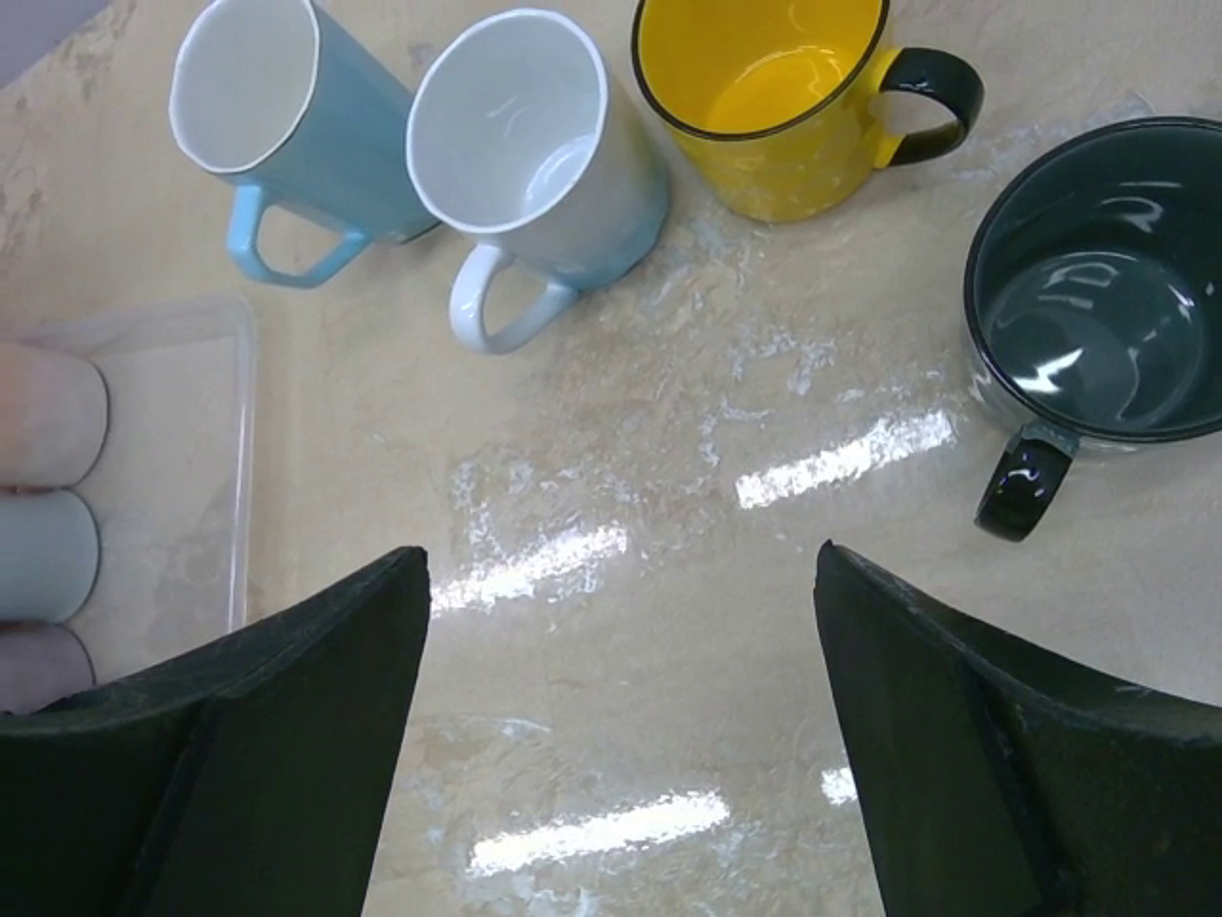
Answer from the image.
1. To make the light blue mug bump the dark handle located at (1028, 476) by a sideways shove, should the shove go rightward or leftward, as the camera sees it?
Rightward
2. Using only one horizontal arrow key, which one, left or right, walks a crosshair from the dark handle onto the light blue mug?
Left
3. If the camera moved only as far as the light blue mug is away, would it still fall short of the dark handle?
No
